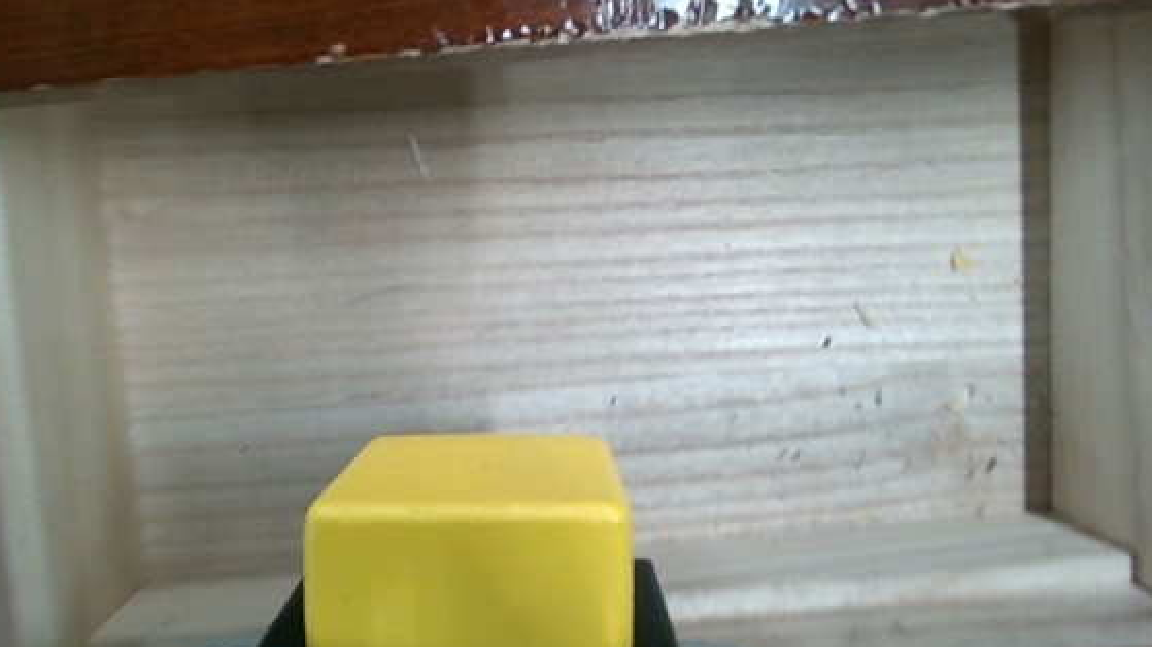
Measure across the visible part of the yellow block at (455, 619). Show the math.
Real size ≈ 4.9 cm
Opposite edges: (308, 619), (631, 619)
Apparent size = 631 - 308 = 323 px
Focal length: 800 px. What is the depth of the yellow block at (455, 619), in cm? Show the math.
Depth = focal length × real size / apparent size = 800 × 4.9 / 323 = 12.1 cm
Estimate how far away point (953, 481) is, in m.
0.264
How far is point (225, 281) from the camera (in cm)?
25.0
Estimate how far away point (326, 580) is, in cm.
12.1
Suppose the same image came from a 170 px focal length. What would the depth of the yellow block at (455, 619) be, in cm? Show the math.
Depth = focal length × real size / apparent size = 170 × 4.9 / 323 = 2.6 cm
